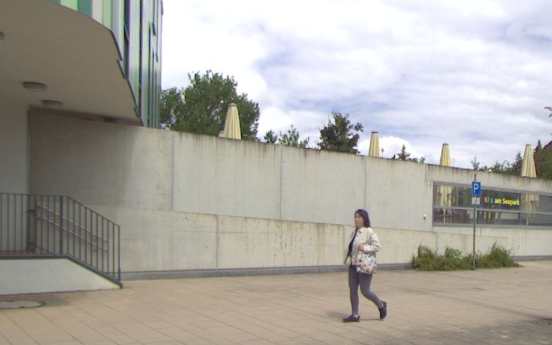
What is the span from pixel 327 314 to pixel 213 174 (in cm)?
782

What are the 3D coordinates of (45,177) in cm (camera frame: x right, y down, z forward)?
(-491, 15, 1365)

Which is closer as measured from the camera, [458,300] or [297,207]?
[458,300]

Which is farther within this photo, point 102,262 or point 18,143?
point 18,143

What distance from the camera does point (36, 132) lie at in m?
13.6

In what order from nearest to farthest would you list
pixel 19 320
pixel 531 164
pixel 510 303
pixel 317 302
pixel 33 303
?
pixel 19 320 → pixel 33 303 → pixel 317 302 → pixel 510 303 → pixel 531 164

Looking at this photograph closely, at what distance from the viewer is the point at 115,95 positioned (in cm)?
1248

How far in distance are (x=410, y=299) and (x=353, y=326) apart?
2.86 metres

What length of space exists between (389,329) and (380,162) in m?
11.8

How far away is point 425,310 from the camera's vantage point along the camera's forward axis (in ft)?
30.2

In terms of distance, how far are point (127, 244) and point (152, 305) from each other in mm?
3967

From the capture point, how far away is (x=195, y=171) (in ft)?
51.0

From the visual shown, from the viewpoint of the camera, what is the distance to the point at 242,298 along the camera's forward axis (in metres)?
9.94

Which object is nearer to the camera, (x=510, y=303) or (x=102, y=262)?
(x=510, y=303)

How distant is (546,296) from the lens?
11603mm

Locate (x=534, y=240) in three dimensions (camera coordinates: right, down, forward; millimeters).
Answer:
(10729, 2684, 23568)

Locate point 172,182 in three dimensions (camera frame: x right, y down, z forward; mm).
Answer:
(-2508, 266, 15228)

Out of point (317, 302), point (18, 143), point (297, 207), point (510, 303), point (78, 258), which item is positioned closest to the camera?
point (317, 302)

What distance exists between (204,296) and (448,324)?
4176mm

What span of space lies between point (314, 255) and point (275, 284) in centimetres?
372

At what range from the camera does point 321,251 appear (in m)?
15.6

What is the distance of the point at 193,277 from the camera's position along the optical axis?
519 inches

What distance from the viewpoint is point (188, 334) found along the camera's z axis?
715 cm
